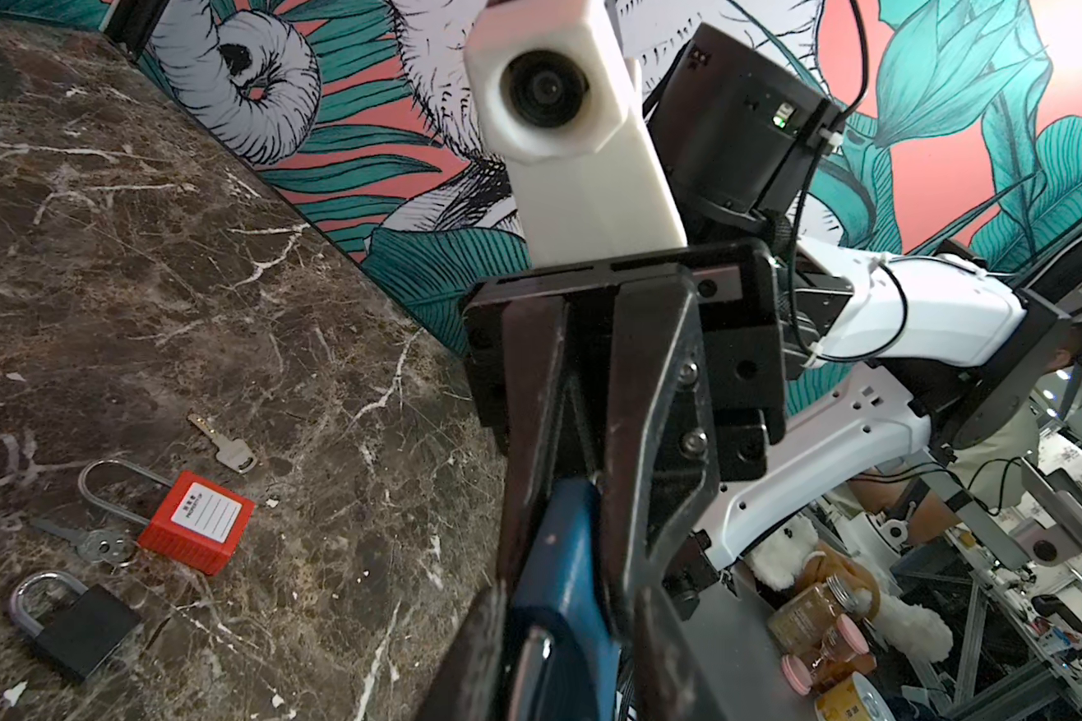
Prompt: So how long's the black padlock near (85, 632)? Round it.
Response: About 5 centimetres.

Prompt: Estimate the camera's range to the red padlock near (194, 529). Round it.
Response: About 31 centimetres.

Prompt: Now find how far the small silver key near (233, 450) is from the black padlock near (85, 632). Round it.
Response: About 14 centimetres.

